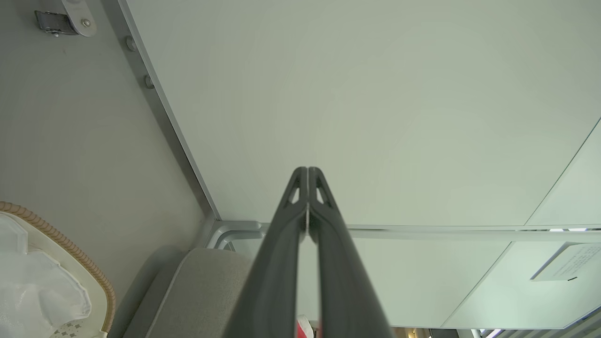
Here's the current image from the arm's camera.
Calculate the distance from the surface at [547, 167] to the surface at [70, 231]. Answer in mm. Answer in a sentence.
It comes to 1126 mm.
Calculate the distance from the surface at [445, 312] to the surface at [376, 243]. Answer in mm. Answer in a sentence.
It comes to 689 mm.
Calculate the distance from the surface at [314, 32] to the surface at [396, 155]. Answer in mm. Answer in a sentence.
It comes to 372 mm.
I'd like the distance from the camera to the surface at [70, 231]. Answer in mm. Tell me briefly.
Roughly 425 mm.
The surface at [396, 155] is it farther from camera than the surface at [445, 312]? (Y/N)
N
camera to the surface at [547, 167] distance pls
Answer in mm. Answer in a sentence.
I'd estimate 575 mm.
